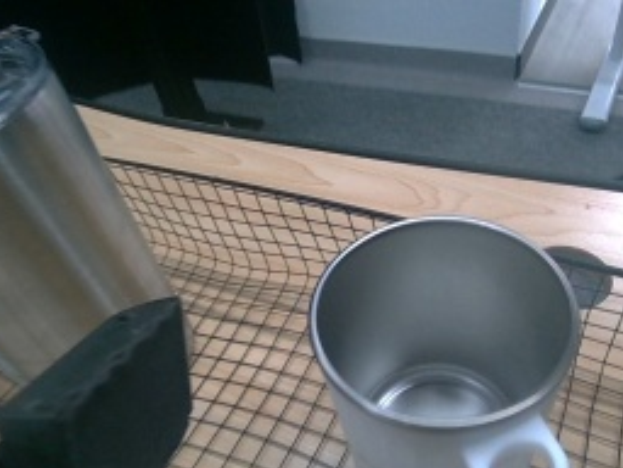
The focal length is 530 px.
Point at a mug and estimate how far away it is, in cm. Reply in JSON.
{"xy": [446, 315], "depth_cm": 23.2}
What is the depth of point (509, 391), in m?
0.24
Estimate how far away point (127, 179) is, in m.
0.42
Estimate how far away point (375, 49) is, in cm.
177.8
